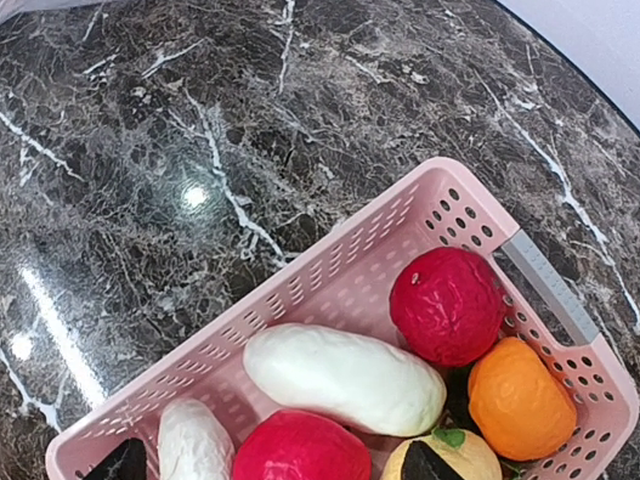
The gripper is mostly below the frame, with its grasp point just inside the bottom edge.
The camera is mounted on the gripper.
hand lateral shift for the red ball located at (301,470): right by 0.014 meters
end effector advance needed to reach the basket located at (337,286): 0.187 meters
TCP to the red ball located at (301,470) along tool axis: 0.062 meters
fingertip-to-basket lateral offset: right by 0.043 meters
